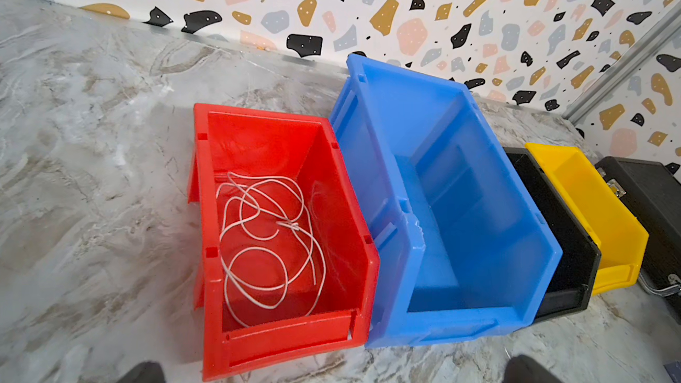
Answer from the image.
> The red bin at (247, 143): how long?
a: 10.4 centimeters b: 18.0 centimeters
b
> I'm curious how wide the red bin at (247, 143) is.
a: 6.1 centimeters b: 11.7 centimeters
b
> Find the depth of the blue bin at (467, 245).
a: 65.8 centimeters b: 118.4 centimeters c: 36.6 centimeters d: 20.4 centimeters
c
> I'm wondering how far the red bin at (247, 143) is from the yellow bin at (617, 232).
a: 47.5 centimeters b: 28.9 centimeters c: 78.2 centimeters d: 128.7 centimeters
a
> How far back from the lens is the red bin at (247, 143)?
a: 16.1 centimeters b: 31.3 centimeters
b
